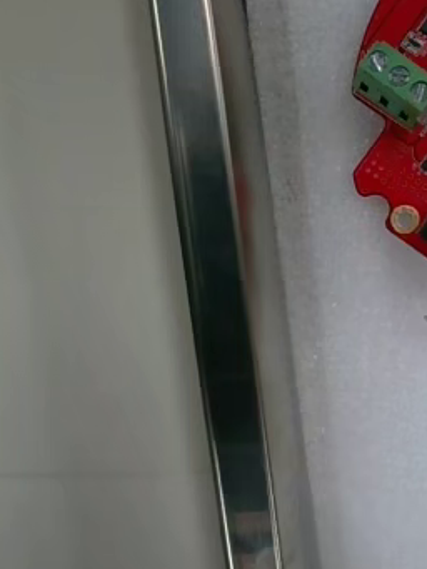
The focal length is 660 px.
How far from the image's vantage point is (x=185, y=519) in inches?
6.69

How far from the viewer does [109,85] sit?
0.152 m

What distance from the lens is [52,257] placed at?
161 millimetres

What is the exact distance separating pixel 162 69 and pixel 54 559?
131 millimetres

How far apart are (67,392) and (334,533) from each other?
0.074 metres

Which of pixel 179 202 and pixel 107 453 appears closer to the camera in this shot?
pixel 179 202

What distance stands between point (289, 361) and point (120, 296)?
4.3 centimetres

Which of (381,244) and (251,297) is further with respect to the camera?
(381,244)

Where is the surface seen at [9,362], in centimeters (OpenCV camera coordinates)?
(-5.1, 2.0, 16.7)

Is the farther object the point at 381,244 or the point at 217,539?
the point at 217,539

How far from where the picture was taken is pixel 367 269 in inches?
5.78

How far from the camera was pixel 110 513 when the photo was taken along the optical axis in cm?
17.2

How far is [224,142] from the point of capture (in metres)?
0.119

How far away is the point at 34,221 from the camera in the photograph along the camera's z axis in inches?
6.28

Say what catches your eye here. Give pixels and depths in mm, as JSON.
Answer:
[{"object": "metal tray", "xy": [217, 381], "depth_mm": 126}]

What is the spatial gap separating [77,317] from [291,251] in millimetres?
55

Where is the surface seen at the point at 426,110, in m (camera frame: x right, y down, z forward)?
(0.042, -0.034, 0.128)

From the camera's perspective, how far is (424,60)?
0.439 feet
